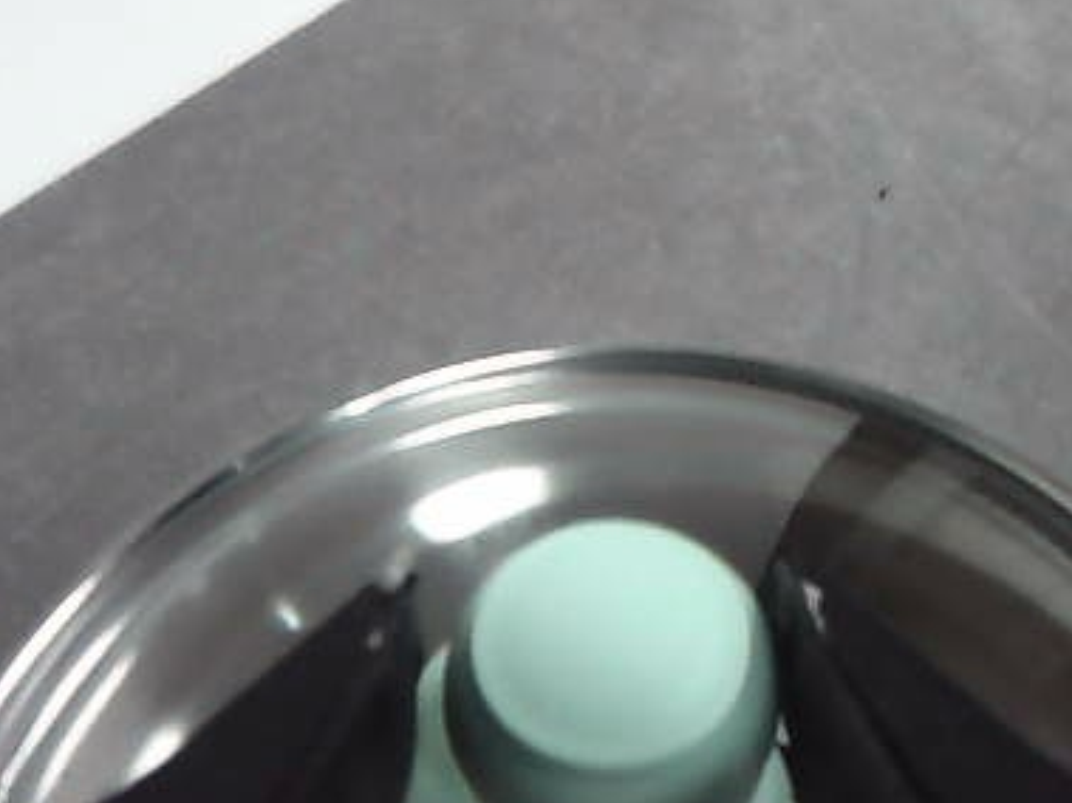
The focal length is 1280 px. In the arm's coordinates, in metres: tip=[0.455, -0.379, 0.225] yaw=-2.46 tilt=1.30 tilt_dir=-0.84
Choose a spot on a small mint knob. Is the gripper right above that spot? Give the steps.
Small mint knob: at (606, 677)
Spot straight below the gripper: (608, 603)
Error right in the picture ≈ 0.000 m
Error up in the picture ≈ -0.009 m
Picture right, in the arm's axes = (cos(yaw), sin(yaw)) = (cos(-2.46), sin(-2.46)) = (-0.777, -0.630)
Picture up, in the arm's axes = (-sin(yaw), cos(yaw)) = (0.630, -0.777)
Move = error right · picture right + error up · picture up = 0.000 · (-0.777, -0.630) + (-0.009) · (0.630, -0.777) = (-0.006, 0.007) m
Goal = tip + move = (0.455, -0.379) + (-0.006, 0.007) = (0.449, -0.372) m
Distance to move = √((-0.006)² + 0.007²) = 0.009 m
Lined up (within 0.02 m)? 0.009 < 0.02, so yes
